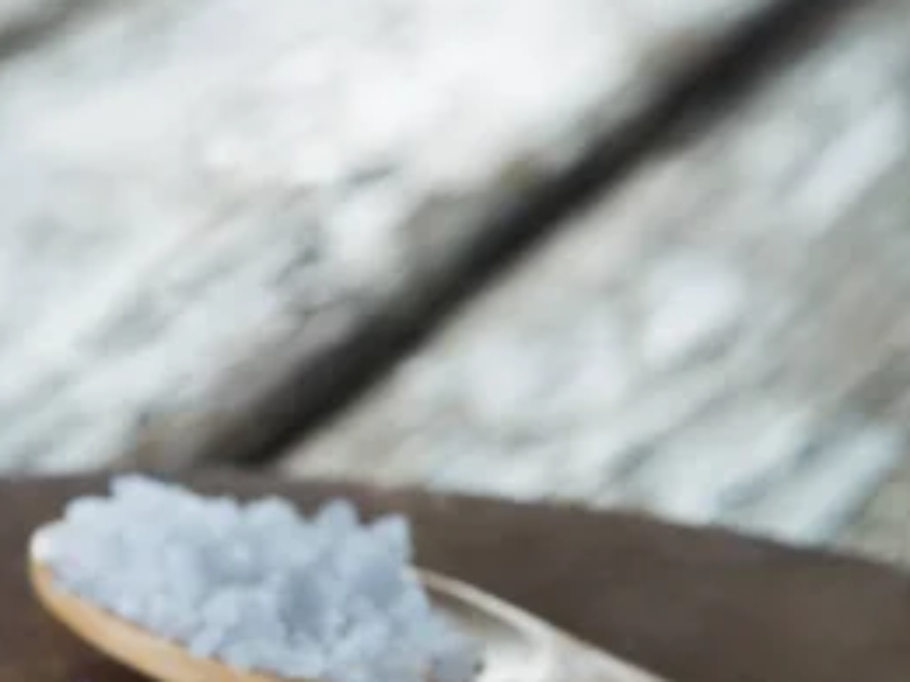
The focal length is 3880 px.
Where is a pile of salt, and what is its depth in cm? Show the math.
Pixel: (264, 585)
Edge pixels: (57, 526), (477, 648)
Size in pixels = √((477 - 57)² + (648 - 526)²) = 437 px
True size ≈ 3.5 cm
Distance from the camera = focal length × true size / size in pixels = 3880 × 3.5 / 437 = 31.1 cm
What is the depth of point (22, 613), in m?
0.328
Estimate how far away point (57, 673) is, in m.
0.319
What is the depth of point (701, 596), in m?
0.335
